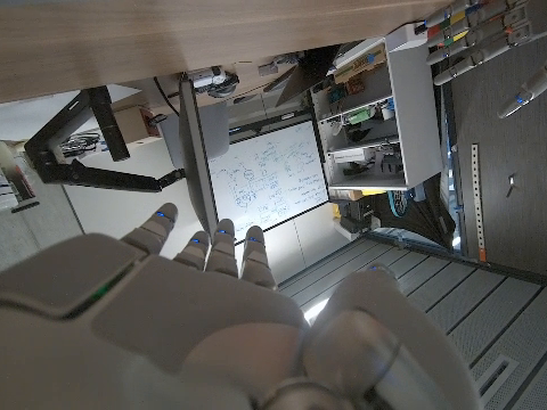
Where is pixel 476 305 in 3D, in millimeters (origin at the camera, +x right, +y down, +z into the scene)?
(1412, 647, 1727)

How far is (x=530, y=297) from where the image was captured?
1.66 m

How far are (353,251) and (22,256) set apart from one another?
8.882ft

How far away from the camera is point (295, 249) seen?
274.7cm

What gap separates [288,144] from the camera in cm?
235.5

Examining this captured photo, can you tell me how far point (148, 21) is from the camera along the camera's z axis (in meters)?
0.34

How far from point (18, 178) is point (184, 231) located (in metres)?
1.50

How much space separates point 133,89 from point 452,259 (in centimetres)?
265.8

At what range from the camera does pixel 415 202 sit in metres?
2.16

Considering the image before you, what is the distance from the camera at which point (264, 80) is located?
1162 millimetres

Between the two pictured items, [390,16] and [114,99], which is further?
[114,99]

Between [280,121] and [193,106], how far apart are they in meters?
1.85

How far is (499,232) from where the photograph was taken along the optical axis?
1.88 m

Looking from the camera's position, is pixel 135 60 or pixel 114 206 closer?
pixel 135 60

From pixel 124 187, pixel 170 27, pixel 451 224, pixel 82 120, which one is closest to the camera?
pixel 170 27

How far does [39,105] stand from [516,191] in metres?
2.48

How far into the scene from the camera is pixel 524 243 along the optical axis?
1750 mm

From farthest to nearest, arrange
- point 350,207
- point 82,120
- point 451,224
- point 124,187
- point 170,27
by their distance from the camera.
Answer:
1. point 350,207
2. point 451,224
3. point 124,187
4. point 82,120
5. point 170,27

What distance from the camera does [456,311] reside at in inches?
68.59

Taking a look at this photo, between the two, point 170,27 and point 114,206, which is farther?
point 114,206

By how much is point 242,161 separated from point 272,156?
11.58 inches

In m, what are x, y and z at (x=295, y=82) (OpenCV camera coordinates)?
(0.084, -0.428, 0.965)

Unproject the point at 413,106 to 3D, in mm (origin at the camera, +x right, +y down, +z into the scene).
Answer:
(1010, -658, 1833)
